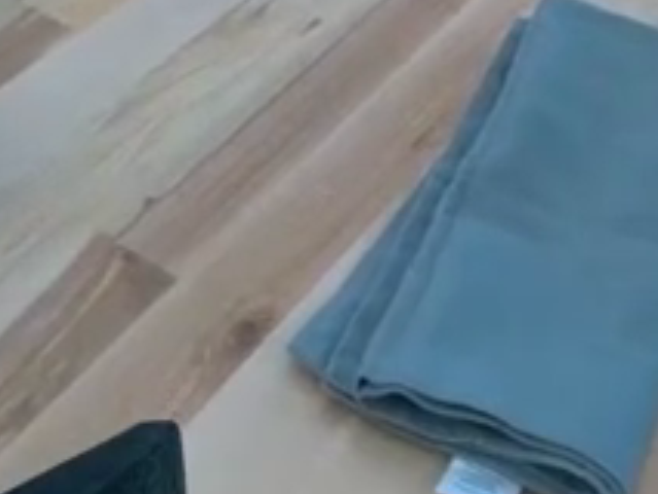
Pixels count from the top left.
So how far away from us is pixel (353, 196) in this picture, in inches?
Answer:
It's about 16.7 in away.
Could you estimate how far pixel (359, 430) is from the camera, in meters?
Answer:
The depth is 0.352 m.
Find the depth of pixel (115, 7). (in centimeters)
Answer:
Looks like 49.7 cm.
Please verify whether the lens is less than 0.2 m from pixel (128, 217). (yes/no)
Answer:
no
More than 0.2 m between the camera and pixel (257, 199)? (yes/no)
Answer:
yes
